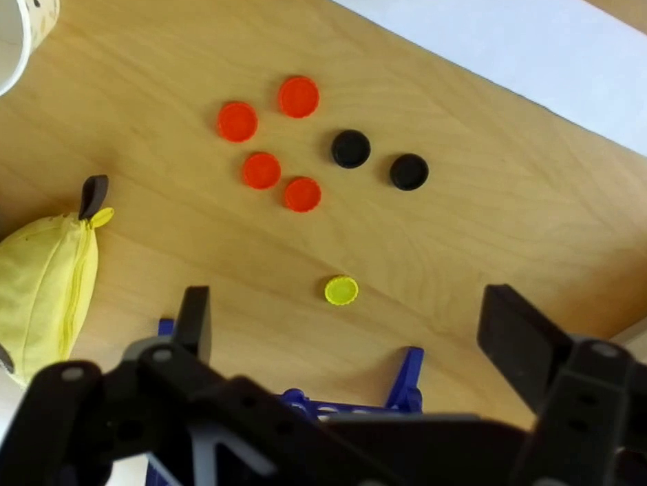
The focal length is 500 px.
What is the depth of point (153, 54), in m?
0.381
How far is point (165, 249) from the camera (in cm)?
46.2
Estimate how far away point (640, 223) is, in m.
0.466
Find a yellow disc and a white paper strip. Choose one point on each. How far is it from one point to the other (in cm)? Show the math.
Yellow disc: at (341, 290), depth ~ 48.9 cm
White paper strip: at (530, 38), depth ~ 38.4 cm
Difference across the image ~ 23.8 cm
Depth difference = 48.9 - 38.4 = 10.5 cm
Distance = sqrt(difference across the image**2 + depth difference**2) = sqrt(23.8**2 + 10.5**2) = 26.0 cm
